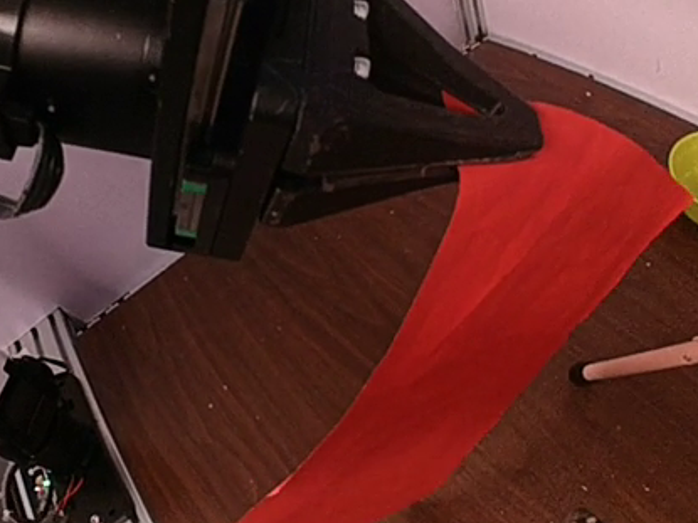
What's the depth of the point at (377, 126) in this frame (mm)? Roughly is fine. Tell me briefly.
Answer:
Maybe 116 mm.
Of the point at (158, 276) and the point at (251, 180), which one is farther from the camera? Tell me briefly.
Answer:
I think the point at (158, 276).
What depth does the camera see the point at (158, 330) at (mm)? Roughly is fine. Tell me briefly.
Answer:
Maybe 594 mm.
what depth is the point at (520, 443) at
Use mm. Roughly is fine. Tell me briefly.
Answer:
The camera is 420 mm from the point at (520, 443).
The point at (221, 507) — depth (mm)? Roughly is fine. Tell me briefly.
Answer:
Around 447 mm.
Measure how far the point at (377, 126) and the point at (251, 180) are from each other. Use mm. Roughly is fine. Tell me briefly.
Answer:
Around 30 mm, point to point.
So how far away from us is the point at (285, 305) in this picture (mm)? Roughly is fine. Tell me briefly.
Answer:
Roughly 572 mm.
